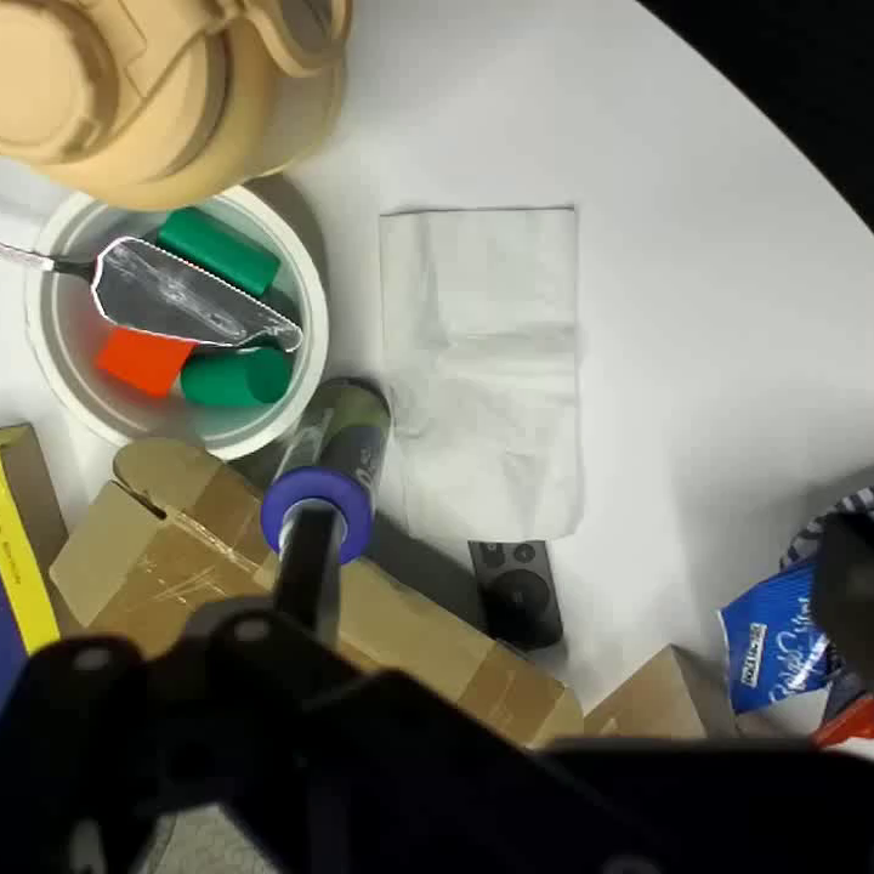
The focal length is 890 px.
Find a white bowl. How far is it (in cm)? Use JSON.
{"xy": [115, 410], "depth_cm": 48.2}
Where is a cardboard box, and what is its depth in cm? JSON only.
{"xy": [164, 554], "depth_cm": 48.6}
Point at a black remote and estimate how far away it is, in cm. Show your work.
Pixel: (510, 562)
Edge pixels: (482, 599), (552, 585)
Size in pixels = sqrt((552 - 482)^2 + (599 - 585)^2) = 71 px
True size ≈ 4.5 cm
Depth = focal length * true size / size in pixels = 890 * 4.5 / 71 = 56.4 cm
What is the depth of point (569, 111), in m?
0.460
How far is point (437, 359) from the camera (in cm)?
51.0
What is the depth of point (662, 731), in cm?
53.5
